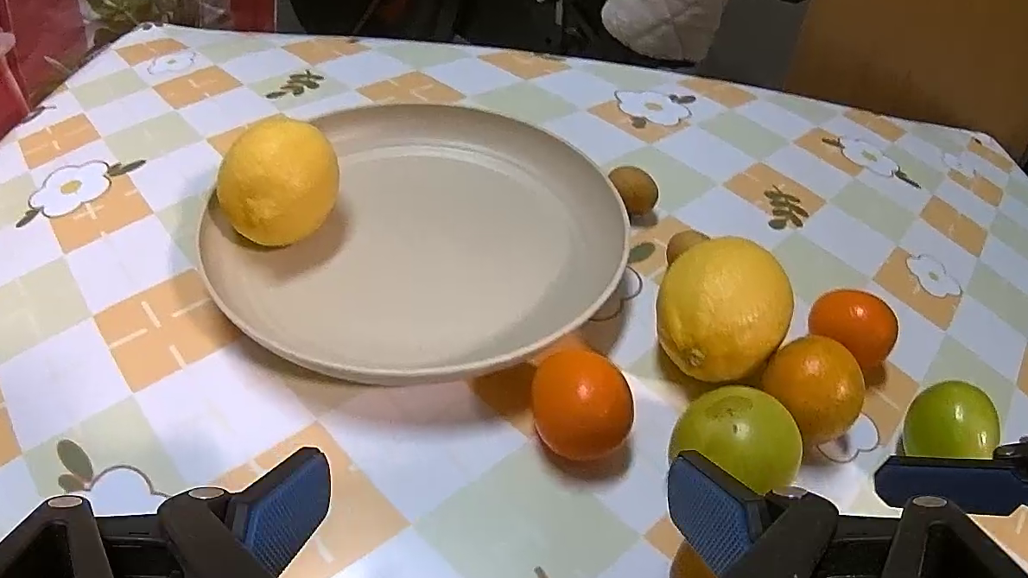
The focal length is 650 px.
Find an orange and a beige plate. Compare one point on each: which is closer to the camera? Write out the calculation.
Orange: at (580, 395), depth ≈ 21.7 cm
Beige plate: at (470, 239), depth ≈ 30.4 cm
Comparison: 21.7 < 30.4
Closer to the camera: orange
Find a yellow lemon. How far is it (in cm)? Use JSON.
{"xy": [278, 176], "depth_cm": 25.8}
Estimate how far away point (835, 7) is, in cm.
58.0
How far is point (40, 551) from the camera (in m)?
0.074
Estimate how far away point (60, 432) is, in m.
0.211
